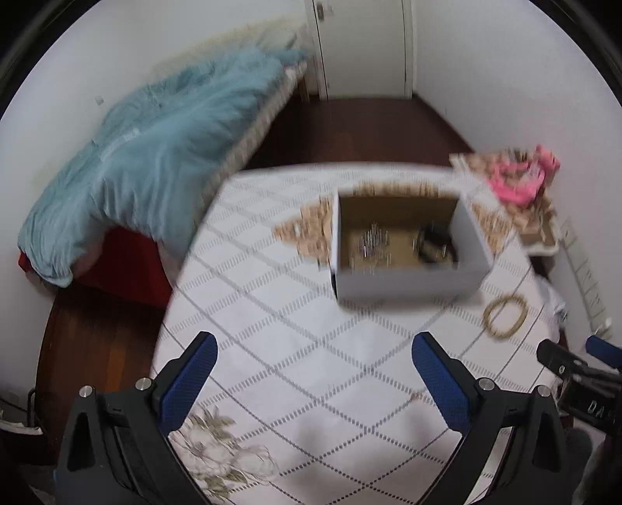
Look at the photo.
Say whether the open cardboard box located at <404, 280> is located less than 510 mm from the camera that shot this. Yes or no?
Yes.
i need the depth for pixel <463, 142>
Estimated at 1155 mm.
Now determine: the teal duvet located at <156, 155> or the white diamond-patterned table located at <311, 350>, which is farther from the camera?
The teal duvet is further.
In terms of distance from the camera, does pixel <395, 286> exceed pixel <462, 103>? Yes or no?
No.
